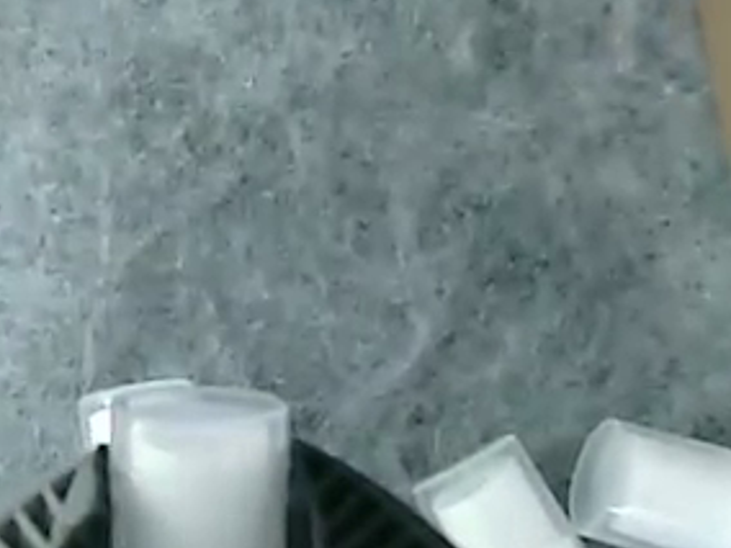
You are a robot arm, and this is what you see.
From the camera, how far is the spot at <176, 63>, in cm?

19.2

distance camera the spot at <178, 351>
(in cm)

18.3

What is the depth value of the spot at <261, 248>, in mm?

186

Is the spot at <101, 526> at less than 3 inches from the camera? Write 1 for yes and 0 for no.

0

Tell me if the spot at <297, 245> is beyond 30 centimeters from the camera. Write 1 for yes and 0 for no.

0

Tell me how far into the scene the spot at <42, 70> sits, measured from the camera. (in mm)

191

